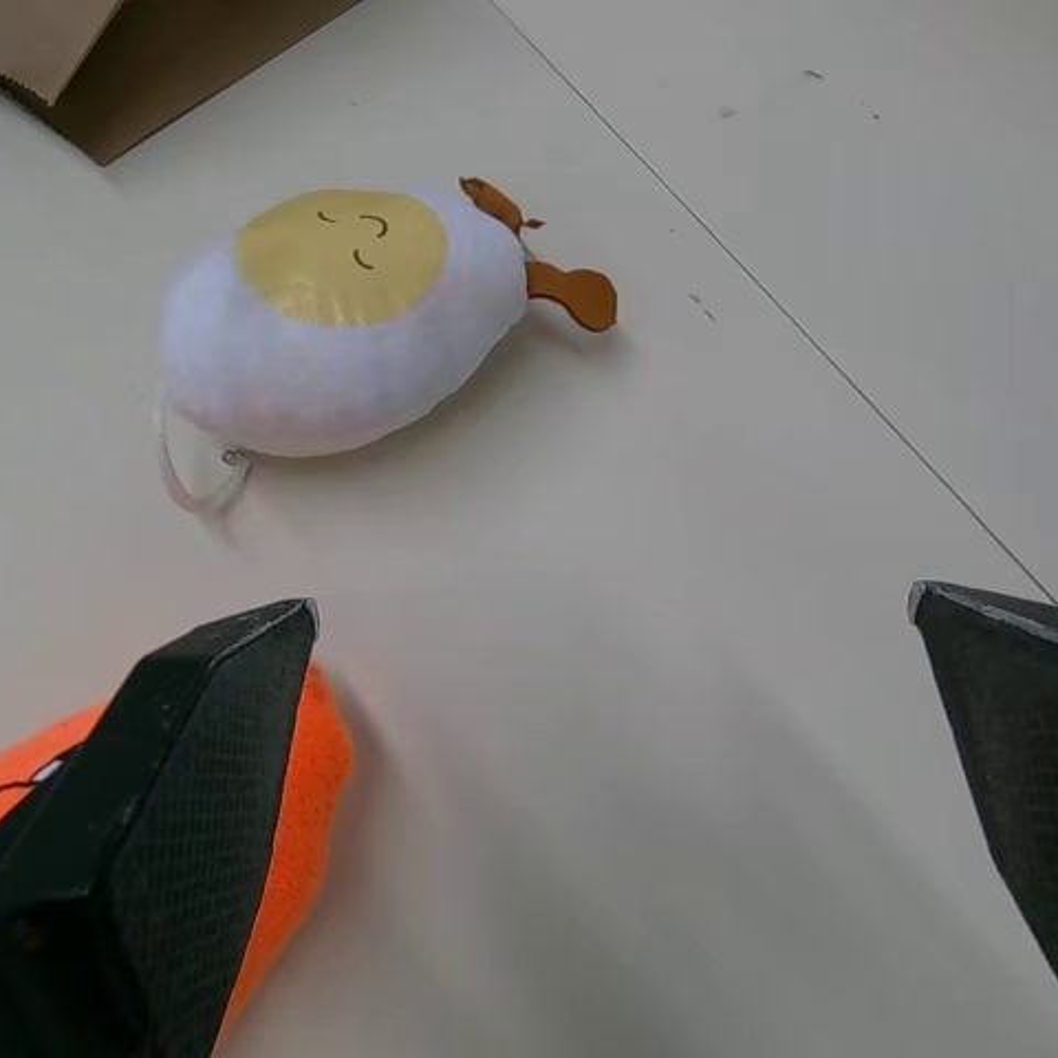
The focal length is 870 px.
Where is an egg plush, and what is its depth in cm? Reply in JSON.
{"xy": [336, 314], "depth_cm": 19.4}
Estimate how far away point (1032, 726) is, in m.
0.08
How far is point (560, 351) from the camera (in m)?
0.25
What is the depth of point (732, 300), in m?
0.27
